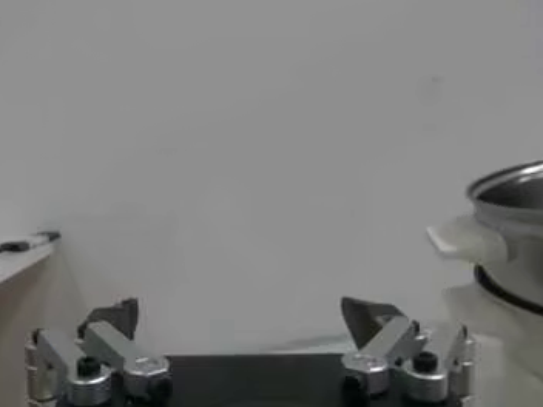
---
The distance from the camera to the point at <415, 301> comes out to 28.0 in.
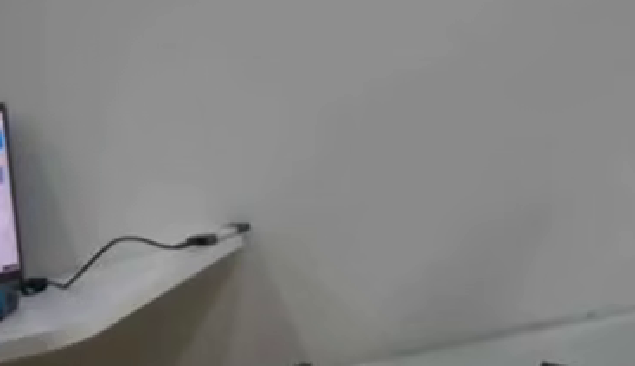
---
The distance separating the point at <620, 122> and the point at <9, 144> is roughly 31.1 in.
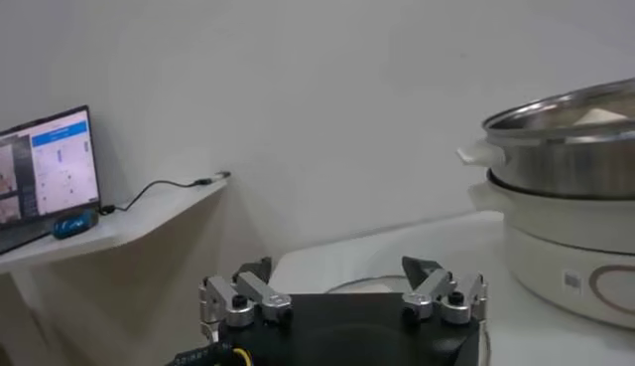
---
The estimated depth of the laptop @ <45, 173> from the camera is 30.3 in.
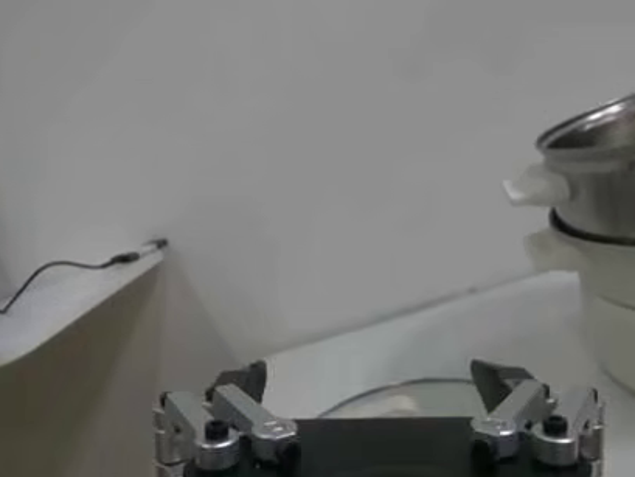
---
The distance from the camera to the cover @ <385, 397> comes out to 21.4 in.
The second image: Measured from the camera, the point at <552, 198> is 26.0 in away.
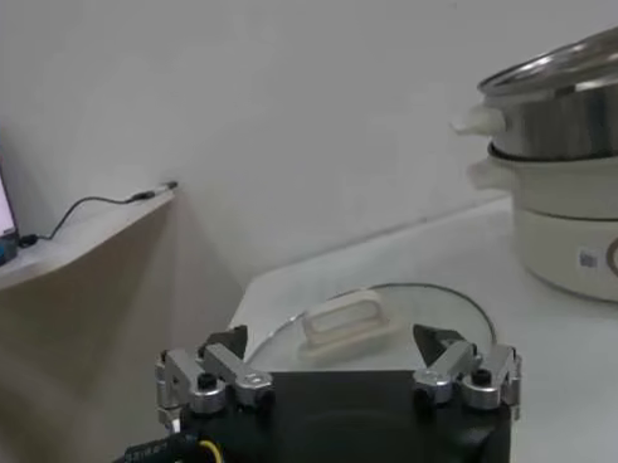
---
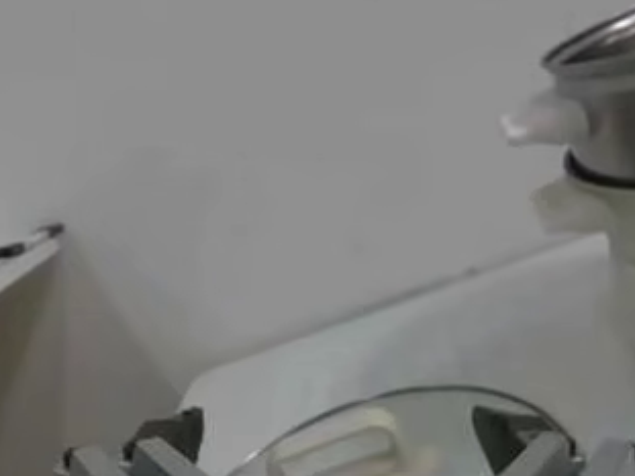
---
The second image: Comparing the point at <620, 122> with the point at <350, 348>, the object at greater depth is the point at <350, 348>.
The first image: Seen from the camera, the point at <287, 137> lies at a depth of 26.7 in.
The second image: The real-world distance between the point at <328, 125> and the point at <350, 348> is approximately 11.7 in.
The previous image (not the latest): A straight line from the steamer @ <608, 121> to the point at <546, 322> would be 7.4 in long.
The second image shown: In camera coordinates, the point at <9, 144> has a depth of 33.0 in.
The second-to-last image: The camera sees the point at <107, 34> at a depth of 27.4 in.
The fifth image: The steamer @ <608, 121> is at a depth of 12.2 in.
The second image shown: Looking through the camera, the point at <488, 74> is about 26.1 in away.
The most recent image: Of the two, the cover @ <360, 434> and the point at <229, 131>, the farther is the point at <229, 131>.
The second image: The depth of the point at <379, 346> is 29.5 in.
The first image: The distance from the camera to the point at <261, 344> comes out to 28.5 in.
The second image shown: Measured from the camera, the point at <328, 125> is 28.7 in away.
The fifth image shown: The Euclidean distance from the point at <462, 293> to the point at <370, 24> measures 17.3 in.
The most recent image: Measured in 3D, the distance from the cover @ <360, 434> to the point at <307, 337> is 13.0 in.
